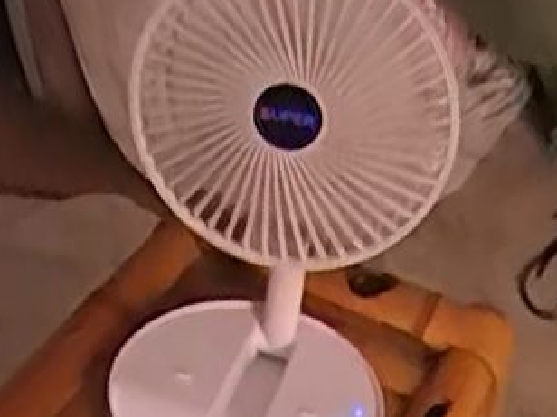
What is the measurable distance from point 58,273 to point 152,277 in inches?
18.71

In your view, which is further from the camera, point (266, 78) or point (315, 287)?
point (315, 287)

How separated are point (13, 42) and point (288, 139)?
0.947 m

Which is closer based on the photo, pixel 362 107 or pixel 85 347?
pixel 362 107

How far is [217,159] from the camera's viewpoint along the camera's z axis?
581 millimetres

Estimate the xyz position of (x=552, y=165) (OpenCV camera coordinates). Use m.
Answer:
(0.316, -0.050, 1.318)

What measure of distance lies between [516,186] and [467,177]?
0.056 metres

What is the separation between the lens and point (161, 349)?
2.262 feet

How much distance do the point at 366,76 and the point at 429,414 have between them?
25.7 centimetres

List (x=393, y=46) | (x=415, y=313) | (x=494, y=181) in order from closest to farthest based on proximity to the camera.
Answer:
(x=393, y=46) < (x=415, y=313) < (x=494, y=181)

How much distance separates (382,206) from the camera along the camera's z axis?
1.824 feet

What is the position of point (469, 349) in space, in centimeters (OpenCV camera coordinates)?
(12.7, 9.4, 75.5)

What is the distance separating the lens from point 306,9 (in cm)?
53.6

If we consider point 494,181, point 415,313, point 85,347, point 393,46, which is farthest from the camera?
point 494,181

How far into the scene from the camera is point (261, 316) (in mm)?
736

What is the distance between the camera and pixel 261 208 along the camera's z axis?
0.578 meters

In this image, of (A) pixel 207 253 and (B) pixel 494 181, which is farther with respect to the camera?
(B) pixel 494 181

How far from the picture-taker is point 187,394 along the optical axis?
0.670 metres

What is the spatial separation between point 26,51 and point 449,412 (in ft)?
3.283

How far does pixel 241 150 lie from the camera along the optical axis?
574mm

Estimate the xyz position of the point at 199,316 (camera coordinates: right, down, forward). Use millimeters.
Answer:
(-50, 69, 721)

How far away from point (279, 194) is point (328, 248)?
41mm

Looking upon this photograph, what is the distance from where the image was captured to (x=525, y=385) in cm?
103.9
